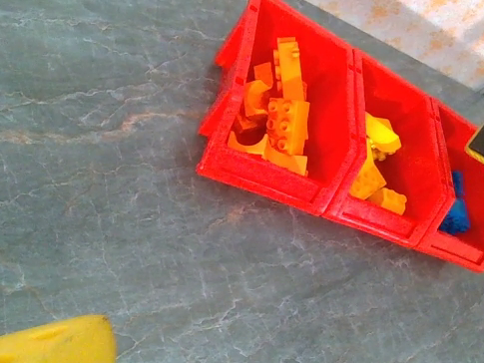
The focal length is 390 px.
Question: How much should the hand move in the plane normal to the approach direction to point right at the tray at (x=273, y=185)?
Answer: Left: 25mm, then down: 70mm.

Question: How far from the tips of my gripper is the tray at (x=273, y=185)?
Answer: 240mm.

